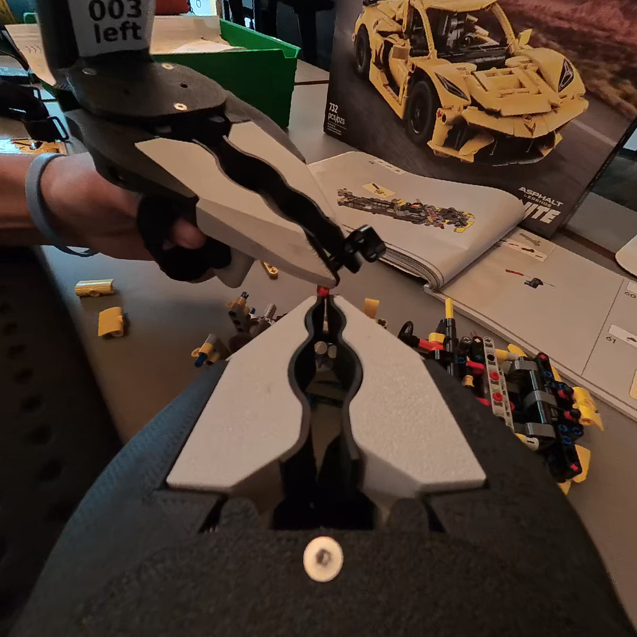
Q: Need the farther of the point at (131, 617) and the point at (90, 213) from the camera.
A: point at (90, 213)
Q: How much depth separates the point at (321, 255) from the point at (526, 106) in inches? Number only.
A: 8.3
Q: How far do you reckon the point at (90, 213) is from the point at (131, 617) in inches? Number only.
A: 8.7
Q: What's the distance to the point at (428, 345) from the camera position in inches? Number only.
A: 8.3
